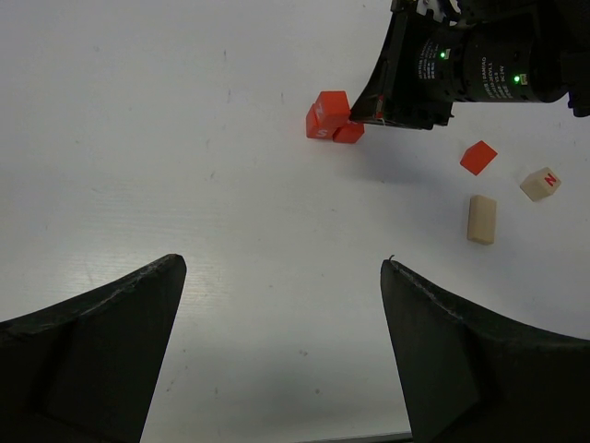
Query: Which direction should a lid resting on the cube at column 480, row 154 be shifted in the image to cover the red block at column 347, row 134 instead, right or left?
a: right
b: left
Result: b: left
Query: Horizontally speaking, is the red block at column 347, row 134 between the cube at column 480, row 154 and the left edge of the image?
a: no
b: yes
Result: b: yes
